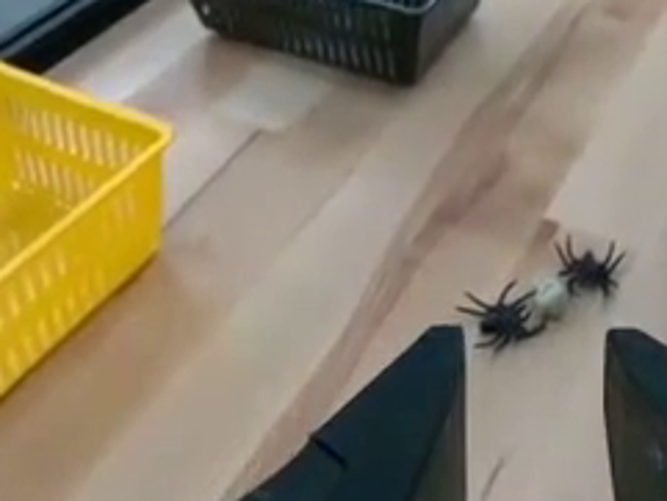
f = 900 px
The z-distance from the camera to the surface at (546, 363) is 0.322 m.
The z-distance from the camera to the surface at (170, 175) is 0.416 m.
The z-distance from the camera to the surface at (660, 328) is 0.328 m.
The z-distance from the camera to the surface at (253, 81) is 0.463 m.
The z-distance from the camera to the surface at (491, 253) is 0.364 m.
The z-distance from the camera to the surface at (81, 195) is 0.392 m.
